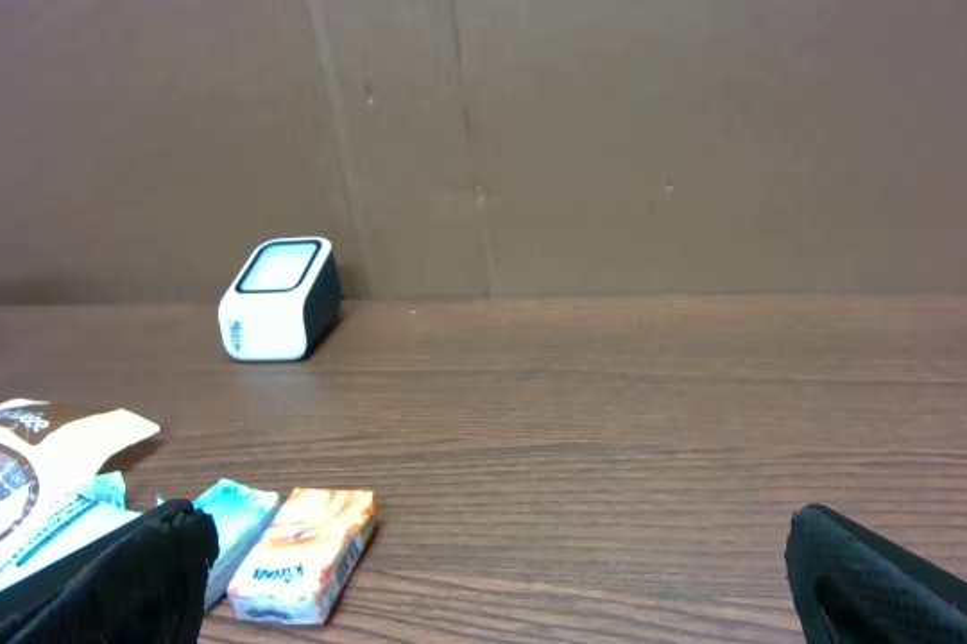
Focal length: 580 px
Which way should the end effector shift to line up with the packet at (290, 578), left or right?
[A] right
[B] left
B
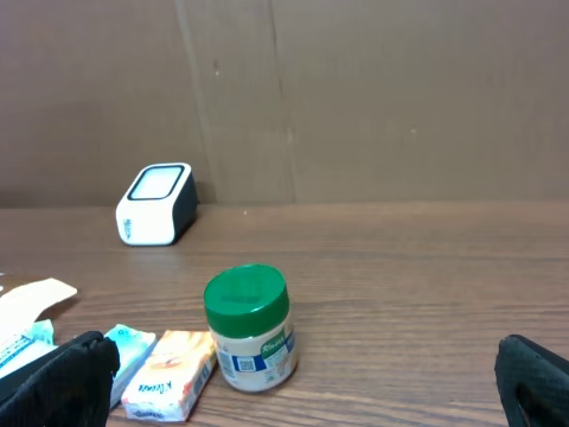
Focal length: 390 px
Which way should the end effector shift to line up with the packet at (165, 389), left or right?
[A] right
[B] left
B
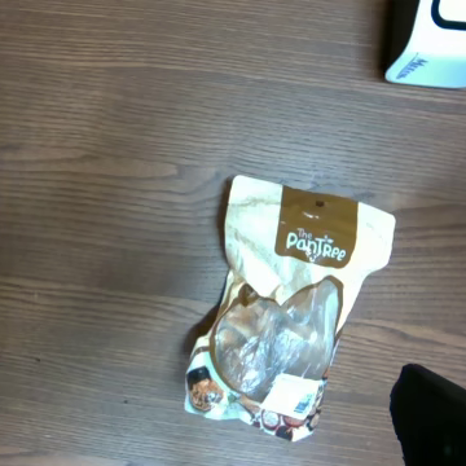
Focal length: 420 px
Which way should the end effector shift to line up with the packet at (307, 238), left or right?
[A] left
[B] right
B
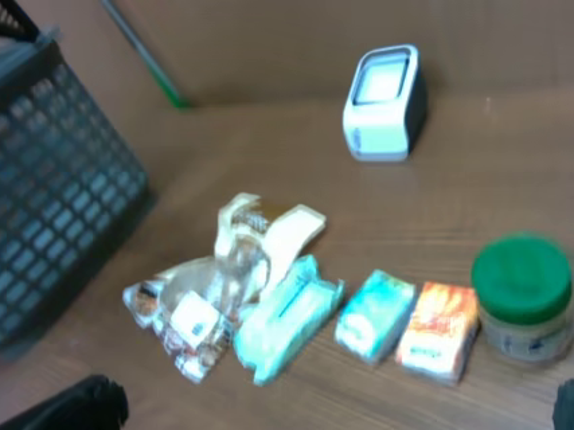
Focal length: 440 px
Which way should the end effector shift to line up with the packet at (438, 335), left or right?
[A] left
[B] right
B
